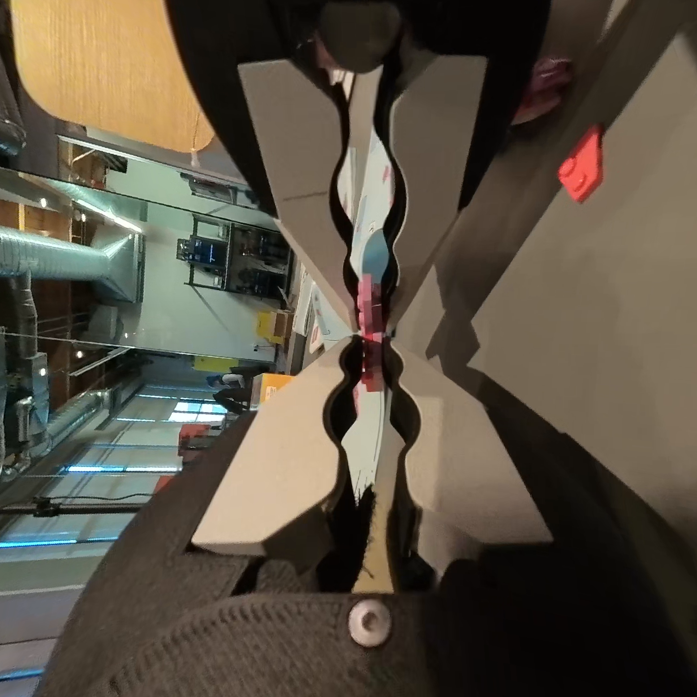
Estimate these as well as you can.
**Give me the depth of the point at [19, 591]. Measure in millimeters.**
The depth is 2591mm.

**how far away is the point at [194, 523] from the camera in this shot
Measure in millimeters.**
Depth: 67mm.

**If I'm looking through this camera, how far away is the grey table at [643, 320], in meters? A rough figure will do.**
I'd say 0.09m.

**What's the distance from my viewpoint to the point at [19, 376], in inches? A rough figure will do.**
Roughly 151in.

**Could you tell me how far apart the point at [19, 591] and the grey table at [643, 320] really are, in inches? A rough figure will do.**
Straight line: 152in.

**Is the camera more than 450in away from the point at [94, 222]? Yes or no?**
No.

